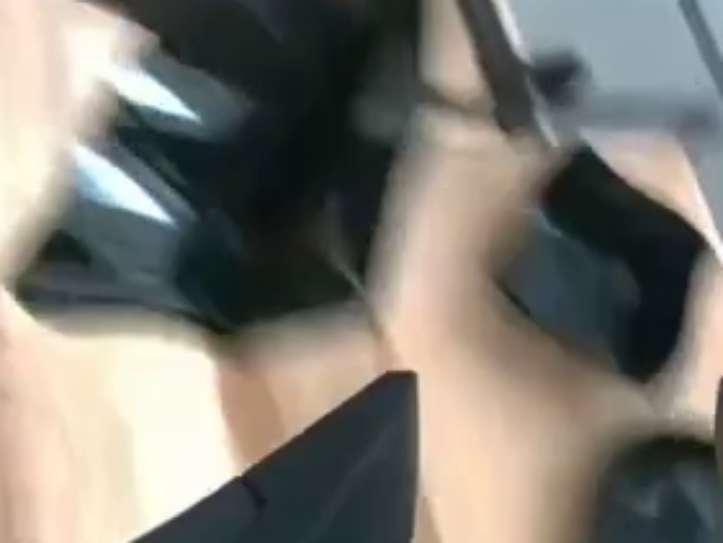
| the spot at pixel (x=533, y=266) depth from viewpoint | 12.3 inches. |
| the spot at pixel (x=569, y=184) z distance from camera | 13.2 inches. |
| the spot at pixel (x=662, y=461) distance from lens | 11.9 inches. |
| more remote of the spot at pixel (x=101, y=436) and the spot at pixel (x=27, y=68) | The spot at pixel (x=27, y=68). |
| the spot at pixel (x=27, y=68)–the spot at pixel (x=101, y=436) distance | 8.0 inches. |
